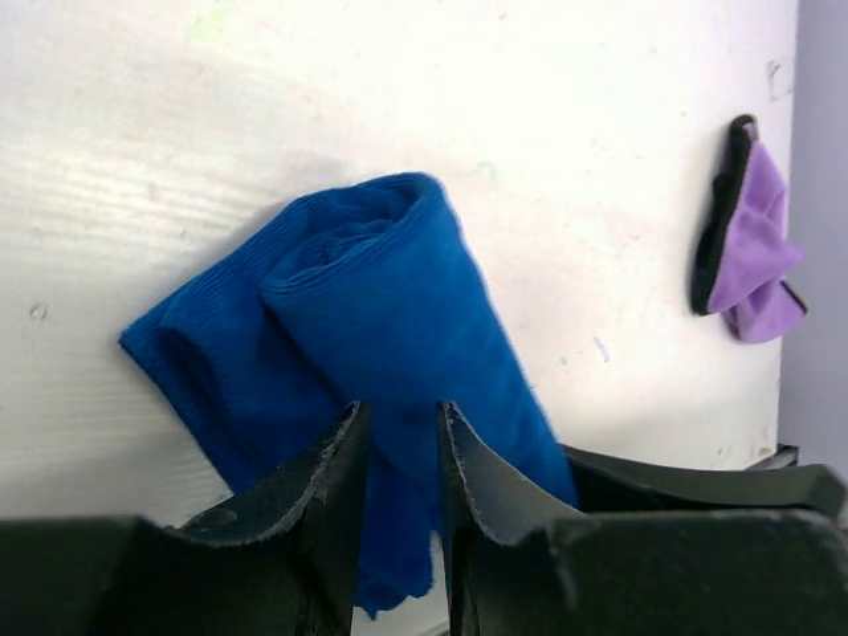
In camera coordinates, the blue cloth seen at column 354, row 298 has a depth of 5.6 inches.
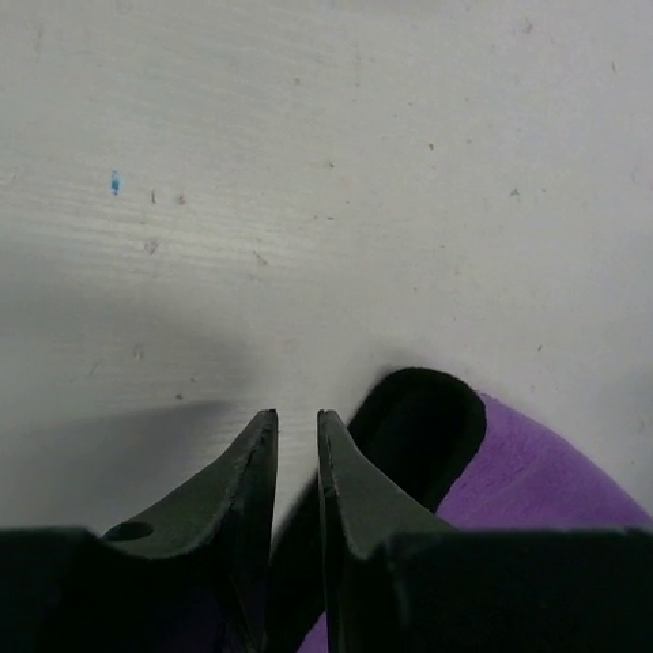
In camera coordinates, the purple towel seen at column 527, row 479 has a depth of 9.5 inches.
